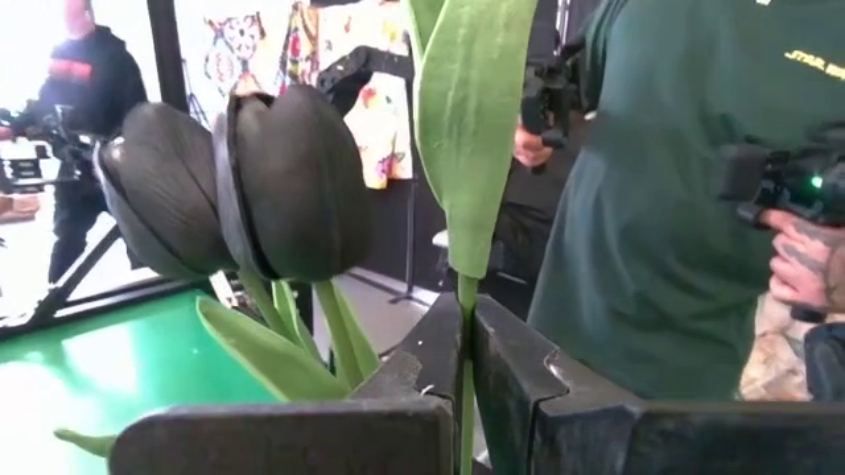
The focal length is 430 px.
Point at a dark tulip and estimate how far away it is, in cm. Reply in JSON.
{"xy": [292, 190], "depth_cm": 8.7}
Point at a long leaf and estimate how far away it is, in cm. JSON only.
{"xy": [295, 376], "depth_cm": 11.5}
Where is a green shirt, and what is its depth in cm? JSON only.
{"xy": [717, 71], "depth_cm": 47.0}
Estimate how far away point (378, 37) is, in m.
2.51
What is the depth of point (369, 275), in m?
3.13
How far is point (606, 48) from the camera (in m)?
0.58
